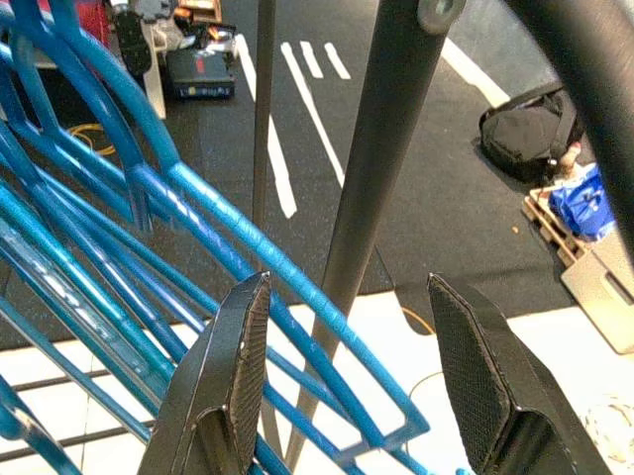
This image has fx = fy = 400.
Need depth of the dark round pole at x=371, y=188 from the camera. Write N/A for anything that's not in the picture.
Answer: 131 mm
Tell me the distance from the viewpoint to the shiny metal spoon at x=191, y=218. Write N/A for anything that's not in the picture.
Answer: N/A
